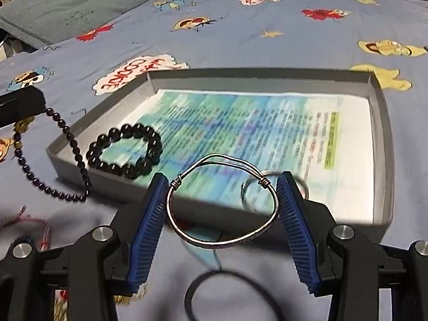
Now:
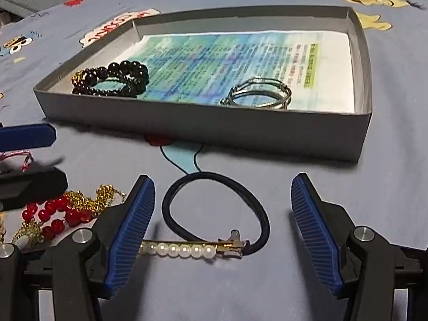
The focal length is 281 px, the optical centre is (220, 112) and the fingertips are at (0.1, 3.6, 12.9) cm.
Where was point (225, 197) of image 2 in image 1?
[244, 295]
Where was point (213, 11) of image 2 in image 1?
[231, 70]
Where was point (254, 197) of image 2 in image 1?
[271, 296]
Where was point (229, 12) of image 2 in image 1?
[248, 72]
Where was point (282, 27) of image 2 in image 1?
[302, 89]
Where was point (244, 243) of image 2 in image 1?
out of view
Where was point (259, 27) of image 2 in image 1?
[278, 88]
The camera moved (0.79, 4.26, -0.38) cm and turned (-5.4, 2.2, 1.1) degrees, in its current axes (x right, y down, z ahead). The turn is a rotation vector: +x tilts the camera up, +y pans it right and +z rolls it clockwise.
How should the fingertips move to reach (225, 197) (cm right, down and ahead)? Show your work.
In image 1: (244, 295)
Lens distortion: too large to triangulate
Estimated depth ≈ 14.6 cm
Right of the camera = (x − centre x) × depth / focal length = (225 − 220) × 14.6 / 281 = 0.3 cm
Down from the camera = (y − centre y) × depth / focal length = (197 − 112) × 14.6 / 281 = 4.4 cm
From the fingertips = (right, down, depth) − fingertips = (0.3, 4.4, 14.6) − (0.1, 3.6, 12.9) = (0.2, 0.8, 1.7) cm
Between the fingers? maybe
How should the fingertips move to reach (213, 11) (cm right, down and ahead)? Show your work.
In image 1: (231, 70)
Lens distortion: too large to triangulate
Estimated depth ≈ 32.7 cm
Right of the camera ≈ -0.9 cm
Down from the camera ≈ -12.3 cm
From the fingertips = (right, down, depth) − fingertips = (-0.9, -12.3, 32.7) − (0.1, 3.6, 12.9) = (-1.0, -15.9, 19.8) cm
Between the fingers? no
